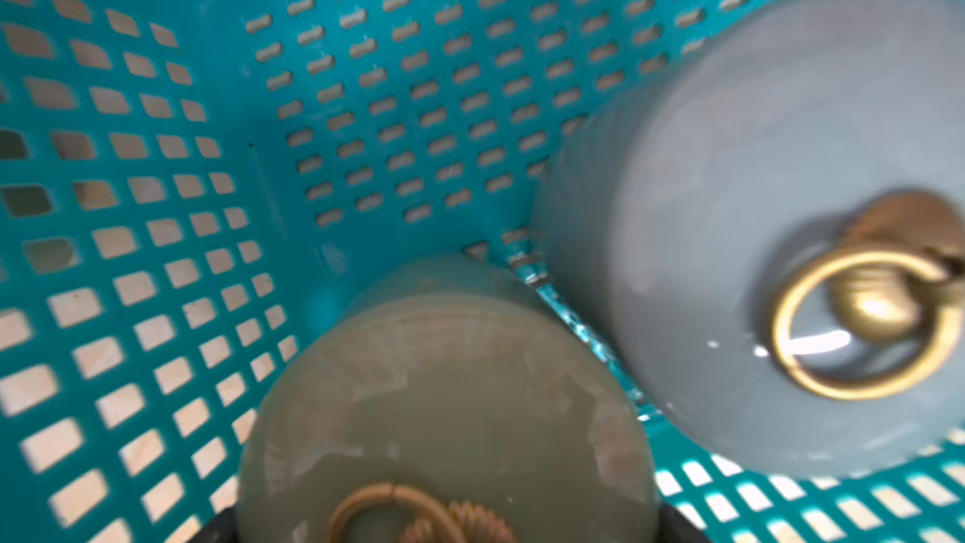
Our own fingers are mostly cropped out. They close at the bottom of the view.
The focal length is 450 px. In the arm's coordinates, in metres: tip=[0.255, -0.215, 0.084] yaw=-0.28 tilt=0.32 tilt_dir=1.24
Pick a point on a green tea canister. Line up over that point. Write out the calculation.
Green tea canister: at (443, 435)
Going straight down, the gripper lands at: (445, 530)
Error right in the image ≈ -0.001 m
Error up in the image ≈ 0.029 m
Image right, in the arm's axes = (cos(yaw), sin(yaw)) = (cos(-0.28), sin(-0.28)) = (0.961, -0.276)
Image up, in the arm's axes = (-sin(yaw), cos(yaw)) = (0.276, 0.961)
Move = error right × image right + error up × image up = -0.001 × (0.961, -0.276) + 0.029 × (0.276, 0.961) = (0.007, 0.028) m
Goal = tip + move = (0.255, -0.215) + (0.007, 0.028) = (0.262, -0.187) m
Length of the move = √(0.007² + 0.028²) = 0.029 m
Lined up to begin with (within 0.02 m)? 0.029 ≥ 0.02, so no
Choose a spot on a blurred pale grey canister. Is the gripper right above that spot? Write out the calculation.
Blurred pale grey canister: at (799, 161)
Going straight down, the gripper lands at: (445, 530)
Error right in the image ≈ 0.055 m
Error up in the image ≈ 0.070 m
Image right, in the arm's axes = (cos(yaw), sin(yaw)) = (cos(-0.28), sin(-0.28)) = (0.961, -0.276)
Image up, in the arm's axes = (-sin(yaw), cos(yaw)) = (0.276, 0.961)
Move = error right × image right + error up × image up = 0.055 × (0.961, -0.276) + 0.070 × (0.276, 0.961) = (0.072, 0.052) m
Goal = tip + move = (0.255, -0.215) + (0.072, 0.052) = (0.327, -0.163) m
Length of the move = √(0.072² + 0.052²) = 0.089 m
Lined up (within 0.02 m)? 0.089 ≥ 0.02, so no
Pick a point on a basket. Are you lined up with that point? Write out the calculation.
Basket: at (93, 112)
Going straight down, the gripper lands at: (445, 530)
Error right in the image ≈ -0.082 m
Error up in the image ≈ 0.086 m
Image right, in the arm's axes = (cos(yaw), sin(yaw)) = (cos(-0.28), sin(-0.28)) = (0.961, -0.276)
Image up, in the arm's axes = (-sin(yaw), cos(yaw)) = (0.276, 0.961)
Move = error right × image right + error up × image up = -0.082 × (0.961, -0.276) + 0.086 × (0.276, 0.961) = (-0.055, 0.105) m
Goal = tip + move = (0.255, -0.215) + (-0.055, 0.105) = (0.200, -0.110) m
Length of the move = √((-0.055)² + 0.105²) = 0.119 m
Lined up (within 0.02 m)? 0.119 ≥ 0.02, so no
